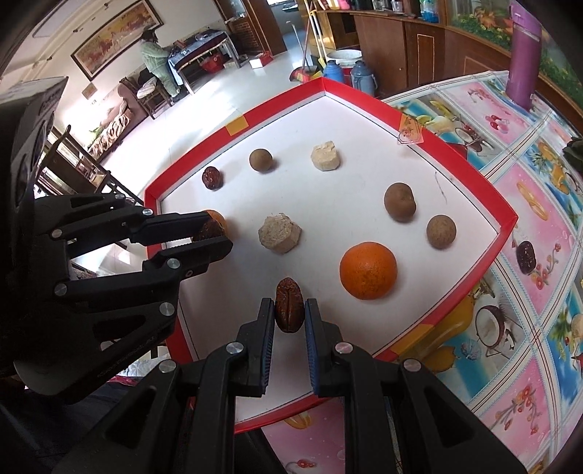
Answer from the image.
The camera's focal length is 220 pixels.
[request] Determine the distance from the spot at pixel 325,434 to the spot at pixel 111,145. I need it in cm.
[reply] 457.4 cm
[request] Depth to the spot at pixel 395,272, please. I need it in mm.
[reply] 116 mm
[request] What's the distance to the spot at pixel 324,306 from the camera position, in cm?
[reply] 14.1 cm
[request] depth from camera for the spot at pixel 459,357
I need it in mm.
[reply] 107 mm
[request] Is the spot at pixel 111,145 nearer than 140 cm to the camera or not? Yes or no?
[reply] no
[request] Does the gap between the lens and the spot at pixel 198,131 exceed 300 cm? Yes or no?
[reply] no
